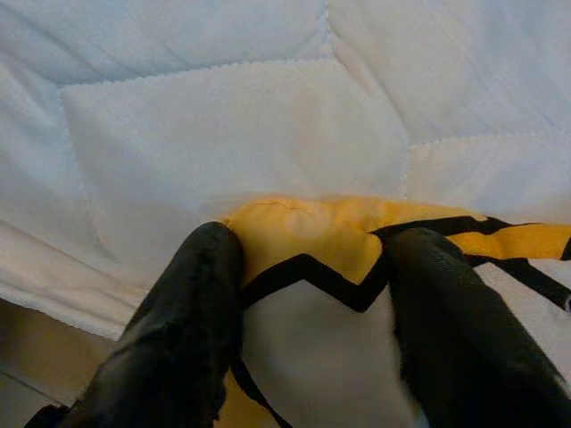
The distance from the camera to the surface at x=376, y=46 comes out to 10.0cm.
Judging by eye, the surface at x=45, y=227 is 10.8cm from the camera.
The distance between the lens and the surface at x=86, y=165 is 10.2cm.
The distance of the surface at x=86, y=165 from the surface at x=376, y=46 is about 8.7cm.
